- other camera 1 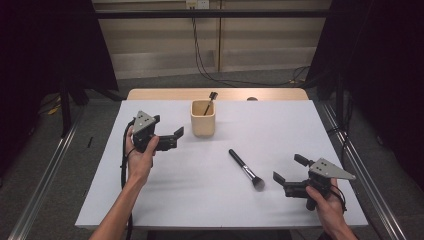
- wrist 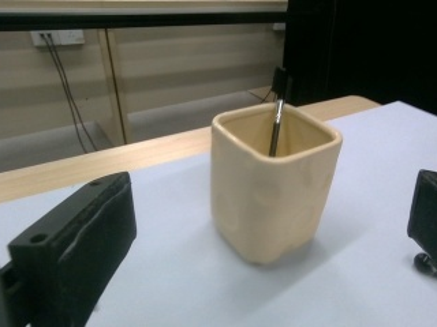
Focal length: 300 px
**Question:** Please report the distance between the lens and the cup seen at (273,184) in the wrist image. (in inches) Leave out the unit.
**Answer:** 7.6

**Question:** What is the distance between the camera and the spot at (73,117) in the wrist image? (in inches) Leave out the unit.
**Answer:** 52.0

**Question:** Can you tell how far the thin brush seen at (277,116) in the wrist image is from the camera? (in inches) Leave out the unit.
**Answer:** 9.9

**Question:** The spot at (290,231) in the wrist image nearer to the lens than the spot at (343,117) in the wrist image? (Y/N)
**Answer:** Y

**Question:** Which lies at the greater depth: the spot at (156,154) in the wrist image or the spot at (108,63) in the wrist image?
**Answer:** spot at (108,63) in the wrist image

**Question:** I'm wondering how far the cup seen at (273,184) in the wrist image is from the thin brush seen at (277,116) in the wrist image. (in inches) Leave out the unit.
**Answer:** 3.3

